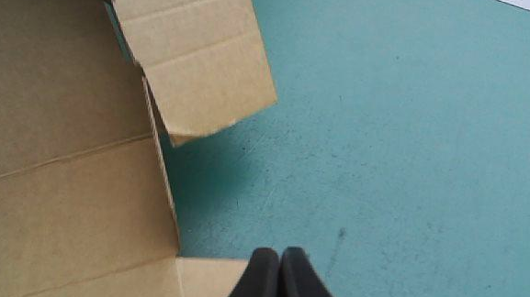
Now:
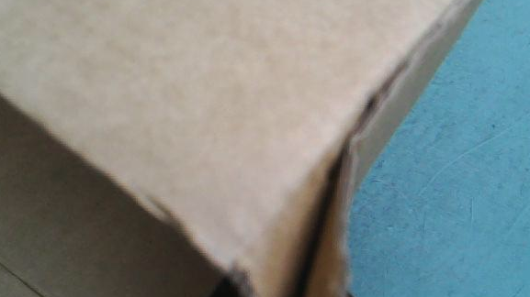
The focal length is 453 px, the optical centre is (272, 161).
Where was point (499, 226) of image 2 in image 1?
[248, 207]
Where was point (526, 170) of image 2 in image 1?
[258, 168]
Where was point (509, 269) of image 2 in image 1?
[258, 231]
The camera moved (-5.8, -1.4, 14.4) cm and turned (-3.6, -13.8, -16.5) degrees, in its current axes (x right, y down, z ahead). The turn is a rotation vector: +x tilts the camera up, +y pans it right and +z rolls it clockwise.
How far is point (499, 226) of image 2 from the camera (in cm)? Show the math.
In image 1: (248, 207)
Lens distortion: small
With the camera's turn undone = (248, 207) rotated by (3.6, 13.8, 16.5) degrees = (348, 186)
Shift in x = 348 - 499 = -151 px
Pixels from centre = 348 - 272 = 76 px
Depth = (focal length * move right - pixels from centre * move ahead) / shift = (453 * (-5.8) - 76 * 14.4) / (-151) = (-2627.4 - 1094.4) / (-151) = -3721.8 / (-151) = 24.6 cm
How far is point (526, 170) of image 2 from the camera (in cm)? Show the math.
In image 1: (258, 168)
Lens distortion: small
With the camera's turn undone = (258, 168) rotated by (3.6, 13.8, 16.5) degrees = (370, 151)
Shift in x = 370 - 526 = -156 px
Pixels from centre = 370 - 272 = 98 px
Depth = (focal length * move right - pixels from centre * move ahead) / shift = (453 * (-5.8) - 98 * 14.4) / (-156) = (-2627.4 - 1411.2) / (-156) = -4038.6 / (-156) = 25.9 cm
